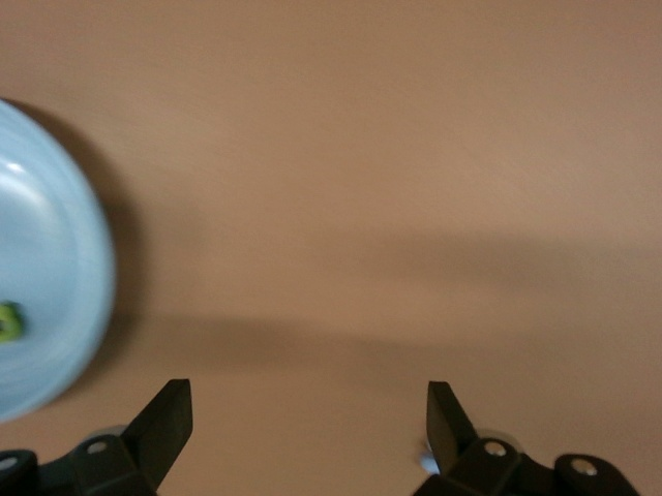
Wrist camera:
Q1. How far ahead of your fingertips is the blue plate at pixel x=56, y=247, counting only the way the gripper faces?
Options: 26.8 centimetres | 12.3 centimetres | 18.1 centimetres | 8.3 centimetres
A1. 8.3 centimetres

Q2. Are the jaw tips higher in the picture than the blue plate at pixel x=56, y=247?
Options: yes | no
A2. no

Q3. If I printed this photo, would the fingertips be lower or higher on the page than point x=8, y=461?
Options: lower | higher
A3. higher

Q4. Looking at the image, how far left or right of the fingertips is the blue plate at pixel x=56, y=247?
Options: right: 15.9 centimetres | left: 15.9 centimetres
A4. left: 15.9 centimetres

